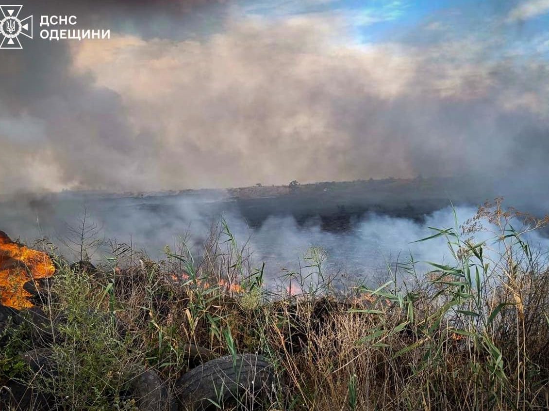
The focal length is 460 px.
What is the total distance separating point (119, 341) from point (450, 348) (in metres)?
2.79

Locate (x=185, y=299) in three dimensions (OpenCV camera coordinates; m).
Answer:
(-1.11, 1.18, 5.78)

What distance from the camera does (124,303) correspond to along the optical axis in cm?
505

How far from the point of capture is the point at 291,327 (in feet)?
18.0

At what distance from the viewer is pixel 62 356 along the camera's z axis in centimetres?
318

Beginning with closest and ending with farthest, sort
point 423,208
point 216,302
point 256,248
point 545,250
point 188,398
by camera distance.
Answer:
1. point 188,398
2. point 545,250
3. point 216,302
4. point 256,248
5. point 423,208

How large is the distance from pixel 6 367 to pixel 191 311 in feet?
5.22

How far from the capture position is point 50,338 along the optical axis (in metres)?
4.48

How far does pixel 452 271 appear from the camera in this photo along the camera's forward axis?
3.12m

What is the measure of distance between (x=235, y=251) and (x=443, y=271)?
2822 millimetres

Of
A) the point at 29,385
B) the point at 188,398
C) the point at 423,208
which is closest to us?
the point at 29,385

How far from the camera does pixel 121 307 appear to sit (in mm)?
4717

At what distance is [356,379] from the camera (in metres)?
3.46

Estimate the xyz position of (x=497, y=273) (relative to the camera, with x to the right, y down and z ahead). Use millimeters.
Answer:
(1863, 571, 3814)

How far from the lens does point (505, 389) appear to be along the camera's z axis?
10.0ft

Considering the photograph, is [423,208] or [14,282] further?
[423,208]

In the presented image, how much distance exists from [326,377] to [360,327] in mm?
817

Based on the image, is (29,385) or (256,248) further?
(256,248)

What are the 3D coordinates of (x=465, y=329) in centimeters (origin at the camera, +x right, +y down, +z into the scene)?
(150, 98, 360)

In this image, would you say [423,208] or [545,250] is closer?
[545,250]

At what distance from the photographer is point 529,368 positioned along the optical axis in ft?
12.3

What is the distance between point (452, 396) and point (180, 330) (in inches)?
114

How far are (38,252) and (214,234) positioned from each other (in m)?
3.00
